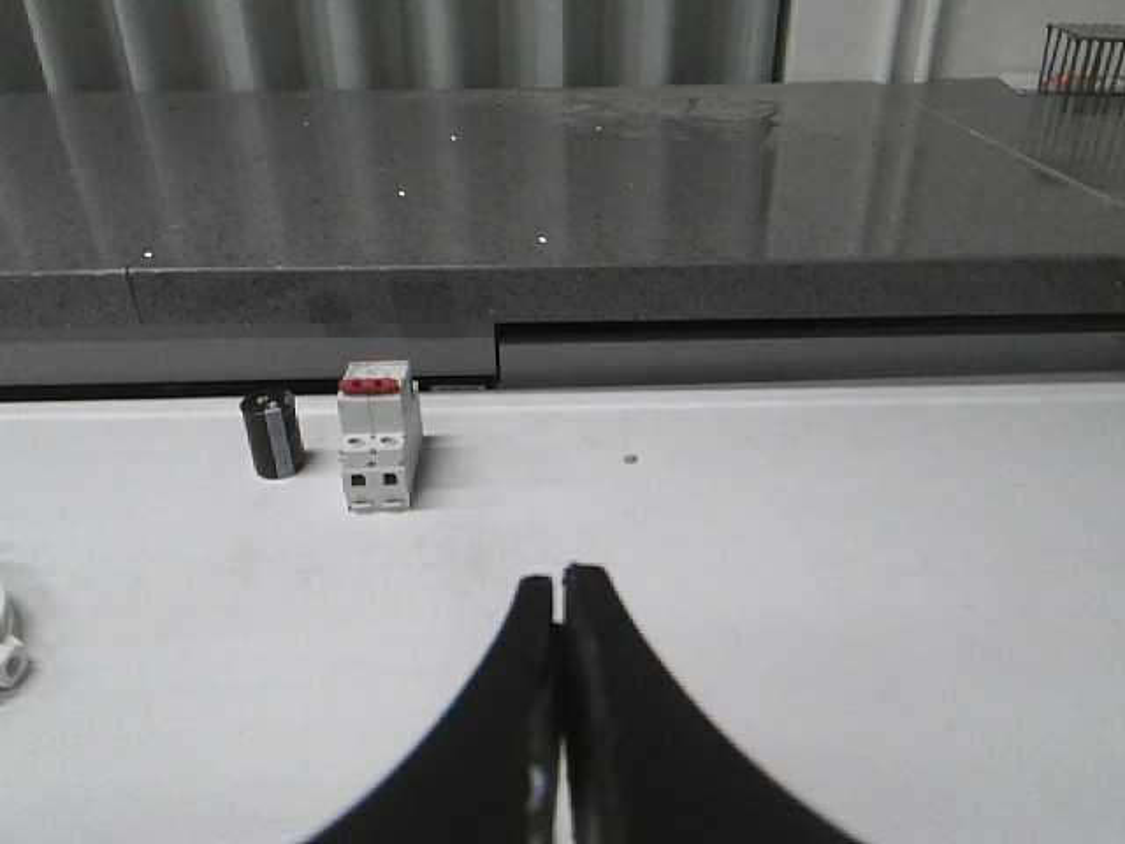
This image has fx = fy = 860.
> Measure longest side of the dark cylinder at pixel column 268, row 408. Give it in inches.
2.0 inches
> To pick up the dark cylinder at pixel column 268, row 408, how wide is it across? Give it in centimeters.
2.7 centimeters
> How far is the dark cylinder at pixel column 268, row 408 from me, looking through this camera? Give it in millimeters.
488 millimeters
